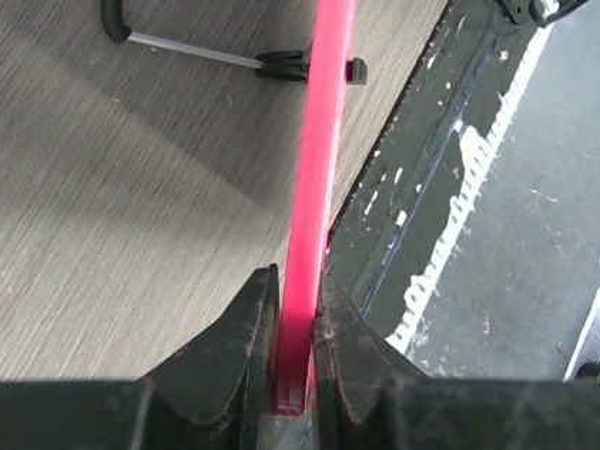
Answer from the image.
Measured from the camera, point (438, 400) is 3 cm away.
The scene depth at point (240, 360) is 9 cm.
Going straight from point (442, 217) to point (178, 190) covers 25 cm.
Comparing how far point (221, 301) and point (475, 341) are from the camera, the nearer is point (221, 301).
